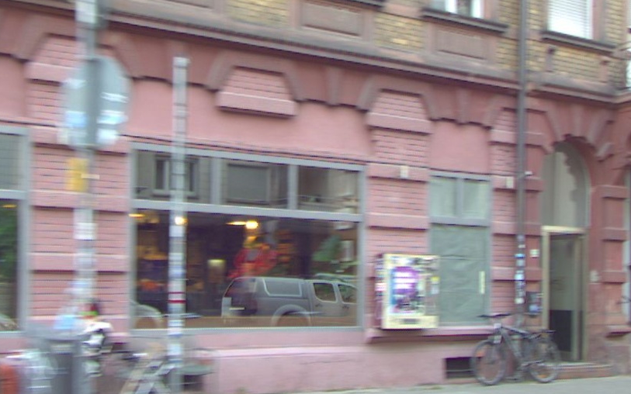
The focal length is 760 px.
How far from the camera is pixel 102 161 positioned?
9.07m

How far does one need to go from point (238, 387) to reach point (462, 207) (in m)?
4.69

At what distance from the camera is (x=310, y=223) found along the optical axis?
1344 cm

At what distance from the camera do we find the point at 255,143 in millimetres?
10229

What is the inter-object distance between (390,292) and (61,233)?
4.70 meters

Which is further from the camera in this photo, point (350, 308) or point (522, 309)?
point (522, 309)

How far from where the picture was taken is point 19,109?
8.43m

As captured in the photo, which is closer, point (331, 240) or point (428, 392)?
point (428, 392)

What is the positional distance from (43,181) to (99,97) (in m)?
4.08

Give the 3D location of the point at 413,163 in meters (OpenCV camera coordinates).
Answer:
(1.40, -0.46, 11.68)

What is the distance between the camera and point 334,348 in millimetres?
10560

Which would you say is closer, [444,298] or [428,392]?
[428,392]

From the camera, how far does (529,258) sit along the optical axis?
1274 centimetres

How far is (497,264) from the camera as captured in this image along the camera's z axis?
490 inches

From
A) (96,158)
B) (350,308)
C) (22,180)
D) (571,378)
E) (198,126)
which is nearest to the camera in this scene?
(22,180)

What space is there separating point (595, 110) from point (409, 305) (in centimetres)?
509

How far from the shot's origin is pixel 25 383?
14.9 ft

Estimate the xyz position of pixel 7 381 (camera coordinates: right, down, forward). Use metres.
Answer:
(-3.17, 1.81, 7.43)

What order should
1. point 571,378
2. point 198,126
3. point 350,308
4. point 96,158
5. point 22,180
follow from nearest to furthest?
point 22,180 → point 96,158 → point 198,126 → point 350,308 → point 571,378

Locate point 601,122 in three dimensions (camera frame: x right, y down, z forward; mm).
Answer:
(4762, -1149, 13919)

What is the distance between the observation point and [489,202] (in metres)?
12.5

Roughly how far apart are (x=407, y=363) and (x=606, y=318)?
429 centimetres

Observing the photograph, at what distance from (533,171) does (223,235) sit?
6.08 metres
